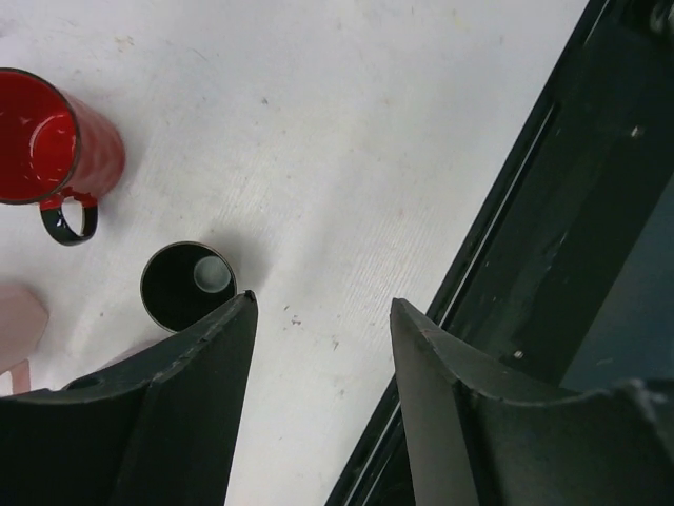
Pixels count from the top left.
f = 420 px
If a laser pointer held at the small black cup seen at 184,286 put its dot on the red mug seen at 53,138, in which direction across the image was it shining, right or left?
Answer: Left.
An instruction says 'move ___ from the small black cup seen at 184,286 to reach the red mug seen at 53,138' in the camera's view. Which word would make it wrong, left or right?
Answer: Right.
